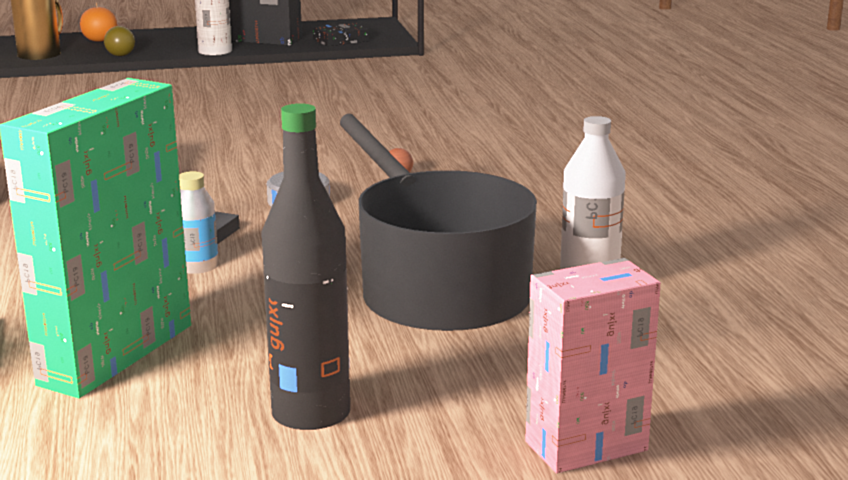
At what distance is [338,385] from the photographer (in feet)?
3.890

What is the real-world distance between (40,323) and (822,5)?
86.24 inches

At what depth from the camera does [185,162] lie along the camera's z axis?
1897 mm

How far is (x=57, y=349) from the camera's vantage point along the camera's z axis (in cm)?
123.2

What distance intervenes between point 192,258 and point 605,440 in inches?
23.73

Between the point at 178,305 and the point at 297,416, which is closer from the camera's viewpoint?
the point at 297,416

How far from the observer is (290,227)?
3.669 ft

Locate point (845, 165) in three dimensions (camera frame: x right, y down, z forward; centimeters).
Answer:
(62.2, -11.0, 187.7)

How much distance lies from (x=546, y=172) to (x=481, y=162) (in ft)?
0.339

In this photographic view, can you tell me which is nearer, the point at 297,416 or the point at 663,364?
the point at 297,416

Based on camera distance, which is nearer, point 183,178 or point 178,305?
point 178,305

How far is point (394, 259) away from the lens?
136.5cm

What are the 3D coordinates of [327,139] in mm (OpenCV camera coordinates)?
(-152, -158, 1997)

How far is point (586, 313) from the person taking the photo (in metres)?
1.069

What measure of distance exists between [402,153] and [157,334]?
0.580 metres

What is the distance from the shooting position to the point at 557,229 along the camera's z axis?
1648mm

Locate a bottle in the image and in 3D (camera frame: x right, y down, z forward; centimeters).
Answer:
(592, 199), at (18.8, -4.5, 141.6)

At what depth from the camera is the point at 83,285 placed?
1219 millimetres
